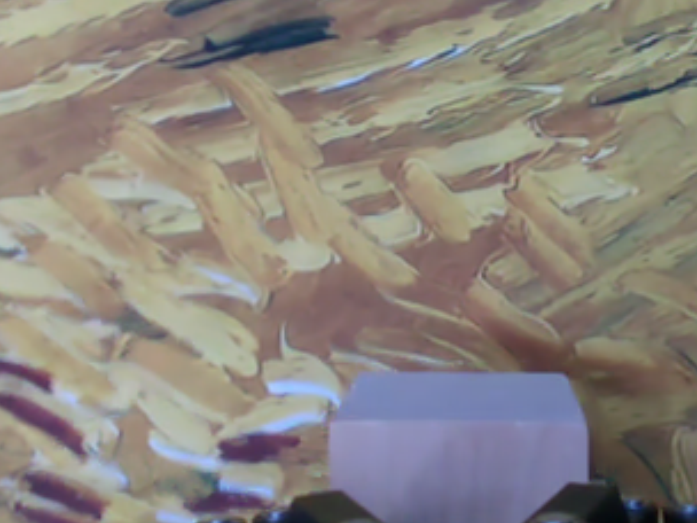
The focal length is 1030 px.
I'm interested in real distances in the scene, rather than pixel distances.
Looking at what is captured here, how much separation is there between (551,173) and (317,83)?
0.080 metres

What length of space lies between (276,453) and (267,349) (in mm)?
33

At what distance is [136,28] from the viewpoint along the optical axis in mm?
332

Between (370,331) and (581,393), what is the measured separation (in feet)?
0.233

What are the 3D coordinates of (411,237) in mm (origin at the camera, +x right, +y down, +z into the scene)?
(20, -8, 331)

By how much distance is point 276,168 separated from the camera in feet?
1.089

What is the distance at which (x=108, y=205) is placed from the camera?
0.336 metres

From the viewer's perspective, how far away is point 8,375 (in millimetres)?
340

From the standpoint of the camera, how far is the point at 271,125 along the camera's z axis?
33.1cm

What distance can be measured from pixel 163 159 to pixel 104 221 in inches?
1.05

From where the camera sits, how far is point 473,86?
32.7 cm

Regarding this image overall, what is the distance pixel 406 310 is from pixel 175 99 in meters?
0.099

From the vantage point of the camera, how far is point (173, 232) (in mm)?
335

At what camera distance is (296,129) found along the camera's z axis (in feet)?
1.086

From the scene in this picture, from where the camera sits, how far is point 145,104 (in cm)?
33.3

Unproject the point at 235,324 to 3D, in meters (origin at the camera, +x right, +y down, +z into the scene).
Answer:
(-0.035, 0.020, 0.336)

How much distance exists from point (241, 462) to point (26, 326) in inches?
3.11

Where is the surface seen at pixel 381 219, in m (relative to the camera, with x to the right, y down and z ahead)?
(0.011, -0.014, 0.331)
